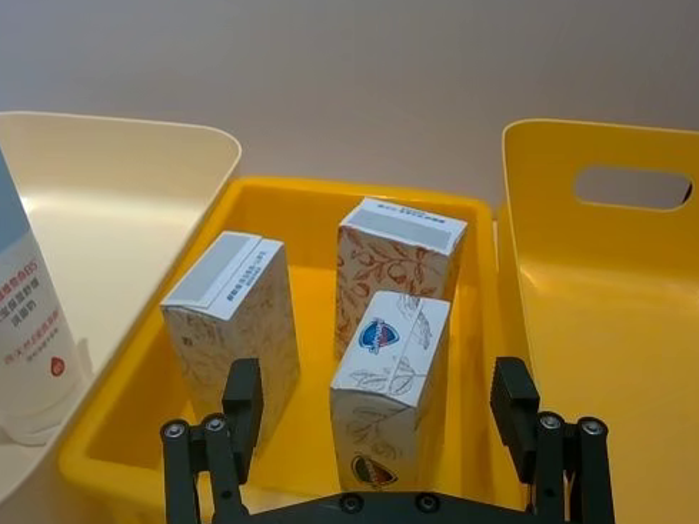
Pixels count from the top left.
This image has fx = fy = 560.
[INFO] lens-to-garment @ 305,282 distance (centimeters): no garment in view
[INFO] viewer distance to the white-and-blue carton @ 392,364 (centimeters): 21.6
